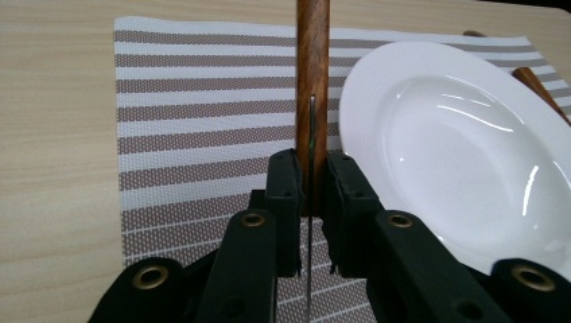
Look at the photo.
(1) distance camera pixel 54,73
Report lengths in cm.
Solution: 18.1 cm
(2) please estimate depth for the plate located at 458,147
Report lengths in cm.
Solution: 22.8 cm
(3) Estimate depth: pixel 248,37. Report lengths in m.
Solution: 0.240 m
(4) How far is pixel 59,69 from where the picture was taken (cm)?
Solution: 18.4 cm
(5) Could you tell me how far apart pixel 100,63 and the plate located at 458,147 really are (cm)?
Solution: 26.7 cm
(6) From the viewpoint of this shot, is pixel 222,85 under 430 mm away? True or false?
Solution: true
